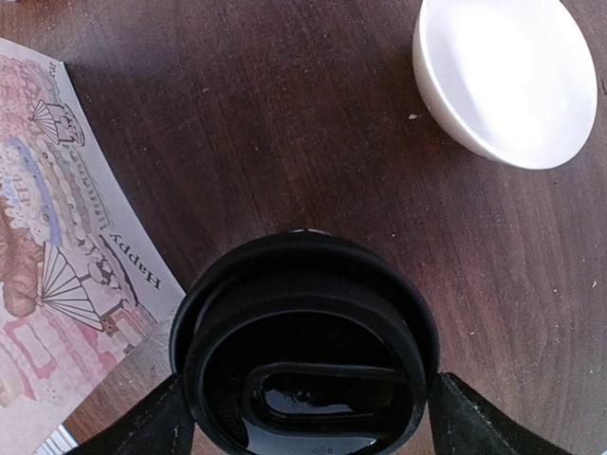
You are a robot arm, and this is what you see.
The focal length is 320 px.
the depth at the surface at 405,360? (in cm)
7.8

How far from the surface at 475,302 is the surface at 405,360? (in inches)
6.2

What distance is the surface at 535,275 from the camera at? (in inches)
8.0

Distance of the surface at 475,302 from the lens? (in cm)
20.5

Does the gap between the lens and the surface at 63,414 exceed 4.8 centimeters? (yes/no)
Yes.

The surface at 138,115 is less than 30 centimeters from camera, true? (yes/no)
Yes.

